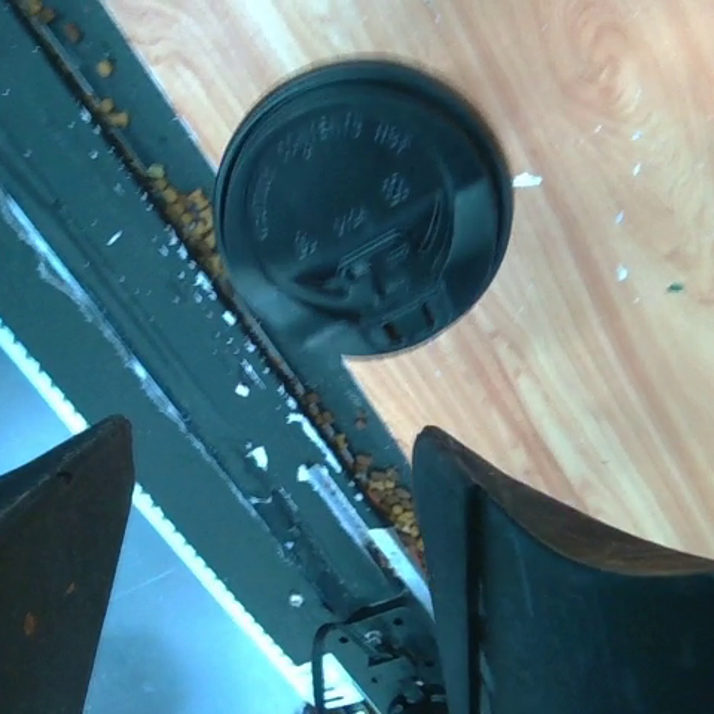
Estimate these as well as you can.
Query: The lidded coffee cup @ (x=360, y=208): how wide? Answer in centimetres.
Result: Close to 8.5 centimetres.
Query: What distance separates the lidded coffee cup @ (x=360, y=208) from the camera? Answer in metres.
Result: 0.182 metres.
